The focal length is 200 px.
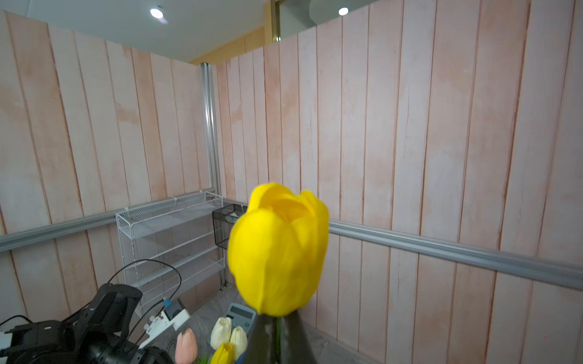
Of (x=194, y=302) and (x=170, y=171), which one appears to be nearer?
(x=170, y=171)

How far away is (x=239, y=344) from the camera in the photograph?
34.1 cm

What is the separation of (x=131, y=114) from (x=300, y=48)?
0.596 meters

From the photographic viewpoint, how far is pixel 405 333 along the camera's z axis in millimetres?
561

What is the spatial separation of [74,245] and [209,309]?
512mm

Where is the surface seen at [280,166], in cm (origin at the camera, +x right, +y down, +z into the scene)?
(0.3, -4.5, 73.8)

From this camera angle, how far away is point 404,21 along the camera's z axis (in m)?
0.466

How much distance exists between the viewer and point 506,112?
393 millimetres

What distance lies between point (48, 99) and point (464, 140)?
102.7cm

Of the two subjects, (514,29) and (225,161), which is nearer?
(514,29)

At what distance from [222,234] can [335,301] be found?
1.572 ft

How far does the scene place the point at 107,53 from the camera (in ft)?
2.049

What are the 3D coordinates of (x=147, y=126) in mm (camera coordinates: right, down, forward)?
(-475, -178, 733)

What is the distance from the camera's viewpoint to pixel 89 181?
2.039ft

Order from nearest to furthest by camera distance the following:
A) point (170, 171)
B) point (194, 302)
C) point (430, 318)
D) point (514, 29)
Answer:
point (514, 29)
point (430, 318)
point (170, 171)
point (194, 302)

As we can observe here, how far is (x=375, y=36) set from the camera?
1.647ft

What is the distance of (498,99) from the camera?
0.397 metres
